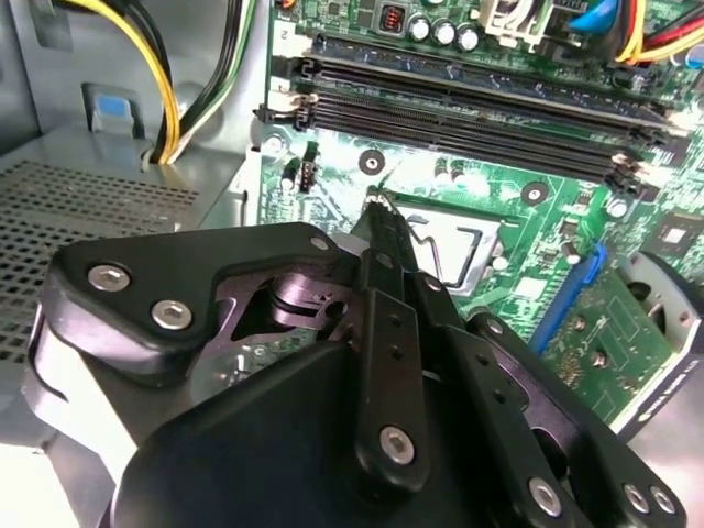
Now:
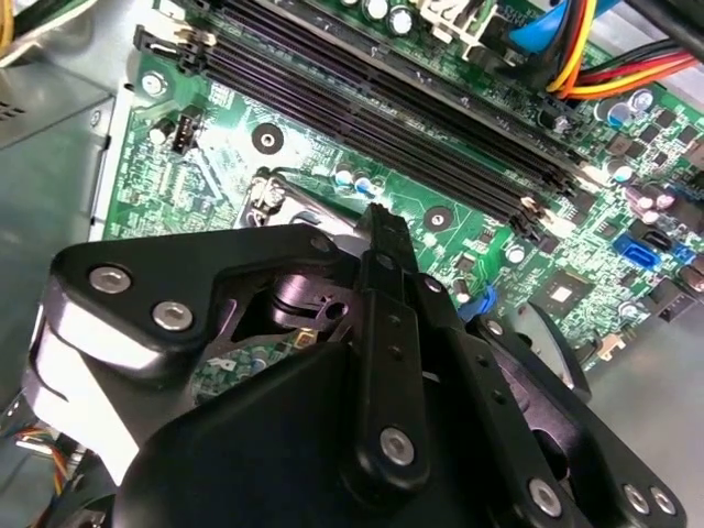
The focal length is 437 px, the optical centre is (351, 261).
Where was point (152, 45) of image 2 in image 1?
[273, 116]
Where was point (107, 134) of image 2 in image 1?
[244, 190]
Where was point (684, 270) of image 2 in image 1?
out of view
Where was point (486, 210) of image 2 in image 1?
[579, 176]
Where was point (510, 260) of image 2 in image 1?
[613, 214]
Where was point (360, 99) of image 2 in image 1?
[443, 110]
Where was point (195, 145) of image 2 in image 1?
[315, 182]
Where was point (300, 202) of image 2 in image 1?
[408, 208]
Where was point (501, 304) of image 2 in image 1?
[612, 257]
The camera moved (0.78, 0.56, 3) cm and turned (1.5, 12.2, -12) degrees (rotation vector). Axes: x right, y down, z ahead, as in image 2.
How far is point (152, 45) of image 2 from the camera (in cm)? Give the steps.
Match in image 1: (273, 116)
Lens distortion: small
Corrected for the turn = (273, 116) rotated by (-1.5, -12.2, 12) degrees = (207, 97)
Disparity in x = 207 - 152 = 55 px
Pixels from centre = 207 - 351 = -144 px
Depth = (focal length * move right - pixels from centre * move ahead) / disparity = (437 * 0.78 - (-144) * 3) / 55 = (340.86 - (-432)) / 55 = 772.86 / 55 = 14.1 cm
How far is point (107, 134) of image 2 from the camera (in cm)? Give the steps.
Match in image 1: (244, 190)
Lens distortion: small
Corrected for the turn = (244, 190) rotated by (-1.5, -12.2, 12) degrees = (158, 164)
Disparity in x = 158 - 107 = 51 px
Pixels from centre = 158 - 351 = -193 px
Depth = (focal length * move right - pixels from centre * move ahead) / disparity = (437 * 0.78 - (-193) * 3) / 51 = (340.86 - (-579)) / 51 = 919.86 / 51 = 18.0 cm
